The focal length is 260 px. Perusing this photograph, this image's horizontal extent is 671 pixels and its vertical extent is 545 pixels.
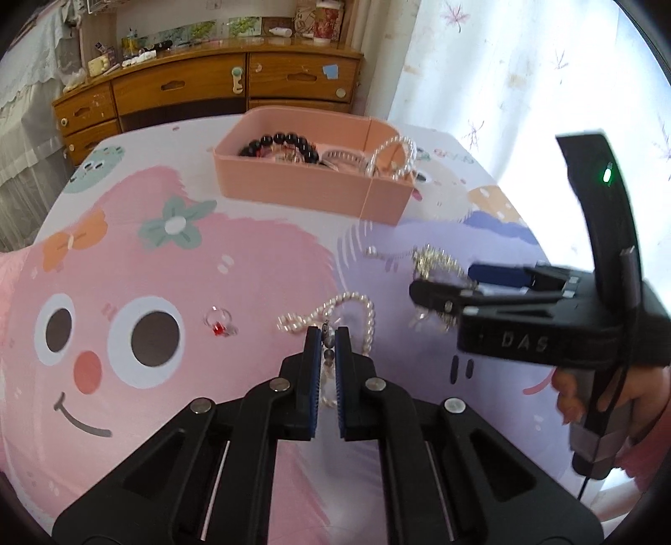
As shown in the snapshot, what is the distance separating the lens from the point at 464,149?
398 millimetres

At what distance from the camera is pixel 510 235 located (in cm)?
26.7

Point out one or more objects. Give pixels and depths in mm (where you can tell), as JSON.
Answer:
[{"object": "cartoon tablecloth", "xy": [188, 272], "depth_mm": 178}, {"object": "pearl necklace", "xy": [332, 312]}, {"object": "pink box", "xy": [310, 185], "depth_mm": 210}]

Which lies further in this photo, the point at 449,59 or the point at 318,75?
the point at 318,75

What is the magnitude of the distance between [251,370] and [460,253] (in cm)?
21.1

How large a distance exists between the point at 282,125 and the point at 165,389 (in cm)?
30.3

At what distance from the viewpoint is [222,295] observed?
17.2cm

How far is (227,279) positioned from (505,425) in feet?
0.804

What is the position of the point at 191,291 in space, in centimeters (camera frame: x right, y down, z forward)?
(-10.1, 2.1, 16.9)

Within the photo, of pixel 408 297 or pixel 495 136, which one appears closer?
pixel 408 297

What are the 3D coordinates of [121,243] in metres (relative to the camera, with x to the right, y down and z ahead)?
(-0.193, -0.018, 0.181)

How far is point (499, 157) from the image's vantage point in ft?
1.077

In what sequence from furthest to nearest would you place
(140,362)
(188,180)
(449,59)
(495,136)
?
(449,59)
(495,136)
(188,180)
(140,362)

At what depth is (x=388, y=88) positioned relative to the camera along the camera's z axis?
489mm

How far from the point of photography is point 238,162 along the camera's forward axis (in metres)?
0.195

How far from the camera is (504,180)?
334mm

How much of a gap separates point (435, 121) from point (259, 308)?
1.694 feet

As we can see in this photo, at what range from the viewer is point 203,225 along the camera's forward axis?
0.677 ft
